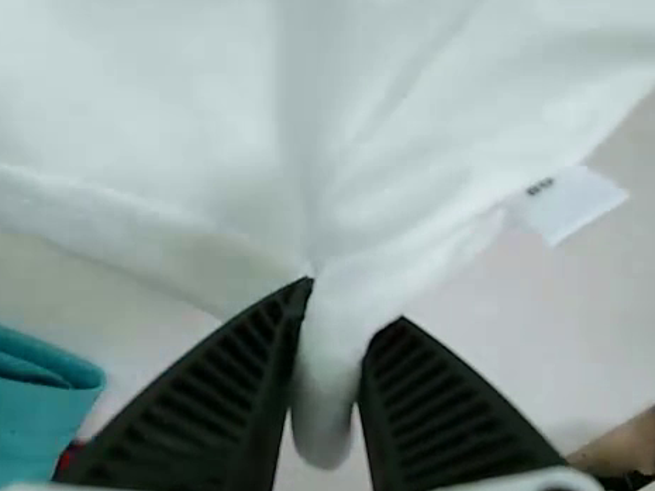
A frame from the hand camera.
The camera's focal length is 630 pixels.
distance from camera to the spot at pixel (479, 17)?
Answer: 12.7 cm or so.
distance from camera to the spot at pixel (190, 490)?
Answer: 8.3 cm or so.
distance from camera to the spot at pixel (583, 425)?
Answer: 21.4 cm or so.
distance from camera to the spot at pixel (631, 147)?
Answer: 15.6 cm or so.
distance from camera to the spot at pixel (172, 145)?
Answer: 14.4 cm or so.
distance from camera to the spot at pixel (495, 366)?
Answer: 19.4 cm or so.
